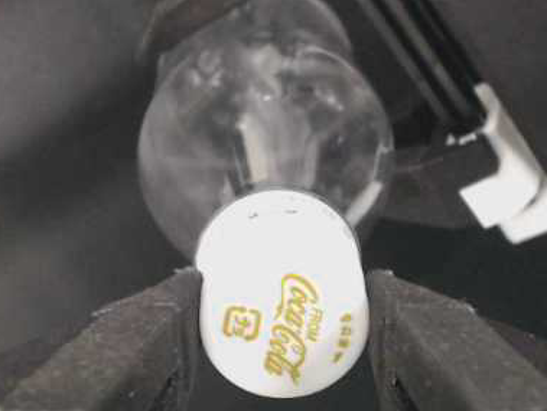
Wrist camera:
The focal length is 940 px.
which of the spot at pixel x=455, y=10 and the spot at pixel x=163, y=144 does the camera see from farther away
Return JSON.
Answer: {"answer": "spot at pixel x=163, y=144"}
What's the z-distance of the spot at pixel x=166, y=199 from the camera? Use inches. Return JSON.
Answer: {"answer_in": 8.7}
From this vantage point, how far off is the spot at pixel x=425, y=36? Use inches. Return JSON.
Answer: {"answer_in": 9.9}
